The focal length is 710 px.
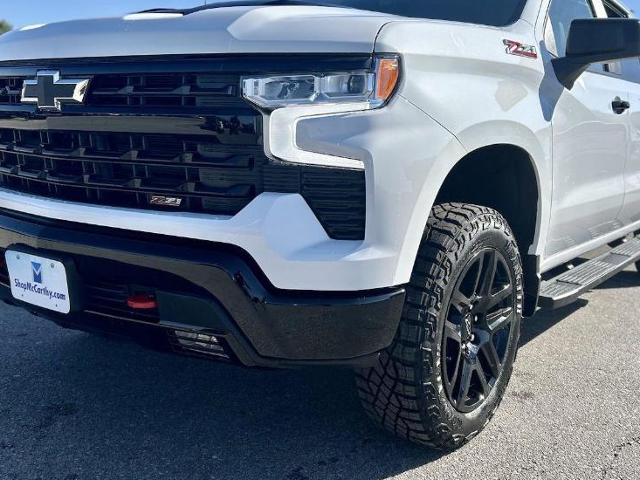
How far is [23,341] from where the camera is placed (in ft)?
11.6

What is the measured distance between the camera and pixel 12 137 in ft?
8.71

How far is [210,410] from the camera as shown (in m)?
2.84

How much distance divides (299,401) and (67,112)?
1440 mm

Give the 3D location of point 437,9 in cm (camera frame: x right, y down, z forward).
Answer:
(54, -106, 319)

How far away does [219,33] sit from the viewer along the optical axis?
2.05 metres

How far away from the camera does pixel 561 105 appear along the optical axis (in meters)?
2.99

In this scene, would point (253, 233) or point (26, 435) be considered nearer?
point (253, 233)

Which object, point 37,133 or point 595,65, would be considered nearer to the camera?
point 37,133

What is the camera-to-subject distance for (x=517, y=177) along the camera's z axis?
2907 mm

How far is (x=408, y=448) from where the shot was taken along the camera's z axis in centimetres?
257

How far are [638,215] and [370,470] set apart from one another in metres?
2.95

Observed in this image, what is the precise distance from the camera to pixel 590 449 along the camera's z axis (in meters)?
2.59

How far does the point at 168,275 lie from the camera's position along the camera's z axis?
2.15 meters

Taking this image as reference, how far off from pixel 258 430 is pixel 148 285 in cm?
80

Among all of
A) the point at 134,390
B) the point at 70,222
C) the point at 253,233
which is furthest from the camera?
the point at 134,390

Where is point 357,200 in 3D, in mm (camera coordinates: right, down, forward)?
(107, -113, 1998)

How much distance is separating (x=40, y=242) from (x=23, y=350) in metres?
1.28

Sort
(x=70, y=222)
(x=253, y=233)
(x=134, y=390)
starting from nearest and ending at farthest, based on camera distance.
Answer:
(x=253, y=233), (x=70, y=222), (x=134, y=390)

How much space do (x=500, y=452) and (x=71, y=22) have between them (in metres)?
2.13

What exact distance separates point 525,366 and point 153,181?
2.11m

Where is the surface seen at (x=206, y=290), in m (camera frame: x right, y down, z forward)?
(-0.33, 0.14, 2.07)

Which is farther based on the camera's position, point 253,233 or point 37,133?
point 37,133
